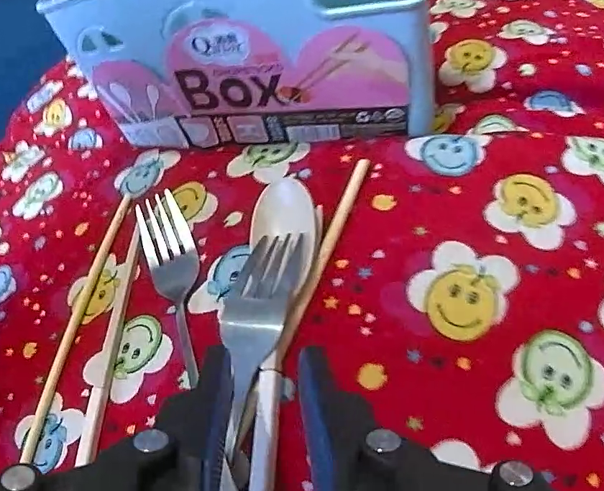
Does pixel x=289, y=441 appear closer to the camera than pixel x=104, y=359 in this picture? yes
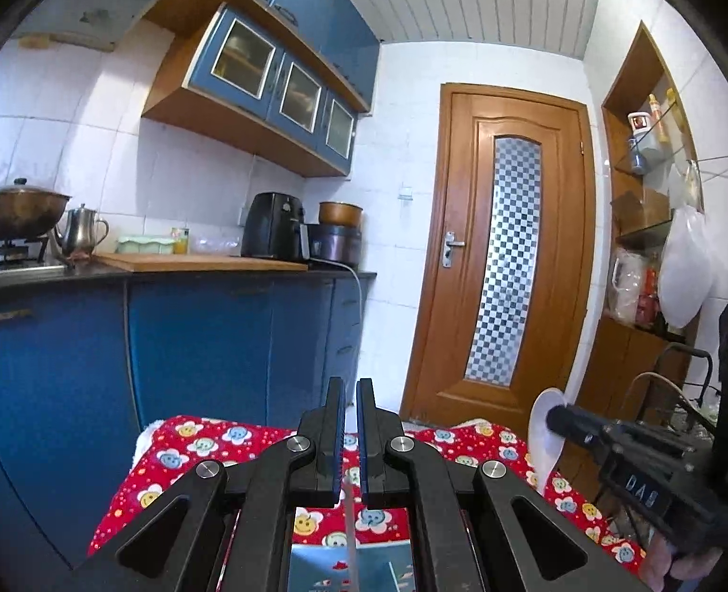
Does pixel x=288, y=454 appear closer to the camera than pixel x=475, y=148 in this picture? yes
